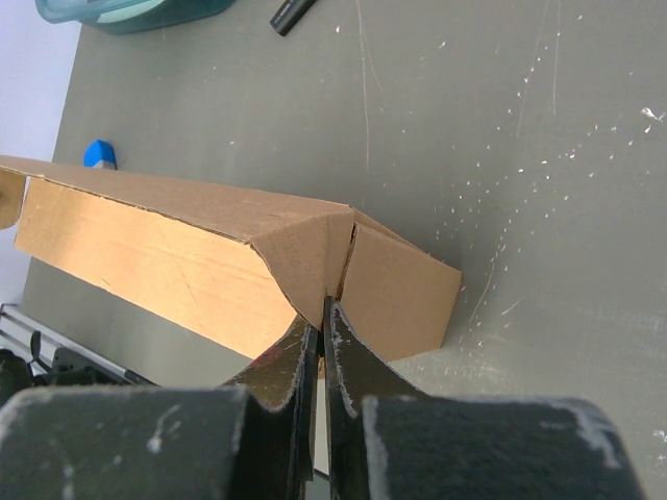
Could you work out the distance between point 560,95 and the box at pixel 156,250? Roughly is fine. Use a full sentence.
As the crow flies, point 560,95 to the box at pixel 156,250 is 28 centimetres.

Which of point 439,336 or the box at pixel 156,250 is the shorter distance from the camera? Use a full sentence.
Looking at point 439,336 and the box at pixel 156,250, the camera sits closer to the box at pixel 156,250.

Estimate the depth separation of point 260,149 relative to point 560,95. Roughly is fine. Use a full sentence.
From the camera, point 260,149 is more distant than point 560,95 by 14 centimetres.

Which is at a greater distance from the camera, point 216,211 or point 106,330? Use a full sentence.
Seen from the camera, of point 216,211 and point 106,330 the further one is point 106,330.

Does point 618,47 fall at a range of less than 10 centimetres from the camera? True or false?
False.

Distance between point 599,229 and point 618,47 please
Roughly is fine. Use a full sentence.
Point 599,229 and point 618,47 sit about 12 centimetres from each other.

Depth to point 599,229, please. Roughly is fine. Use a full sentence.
The camera sees point 599,229 at a depth of 26 centimetres.

